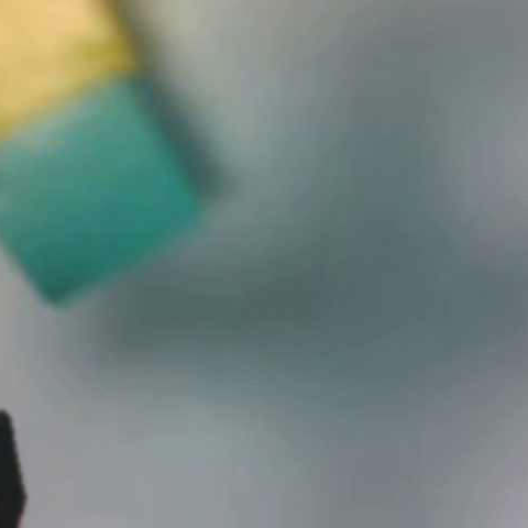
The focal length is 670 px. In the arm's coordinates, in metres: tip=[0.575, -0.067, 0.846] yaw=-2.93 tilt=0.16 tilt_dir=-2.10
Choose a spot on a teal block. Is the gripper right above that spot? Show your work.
Teal block: at (77, 198)
Where the gripper would land: (234, 306)
Error right in the image ~ -0.039 m
Error up in the image ~ 0.033 m
Image right, in the arm's axes = (cos(yaw), sin(yaw)) = (cos(-2.93), sin(-2.93)) = (-0.978, -0.210)
Image up, in the arm's axes = (-sin(yaw), cos(yaw)) = (0.210, -0.978)
Move = error right * image right + error up * image up = -0.039 * (-0.978, -0.210) + 0.033 * (0.210, -0.978) = (0.045, -0.024) m
Target = tip + move = (0.575, -0.067) + (0.045, -0.024) = (0.620, -0.091) m
Distance to move = sqrt(0.045**2 + (-0.024)**2) = 0.051 m
Lined up (within 0.02 m)? 0.051 >= 0.02, so no
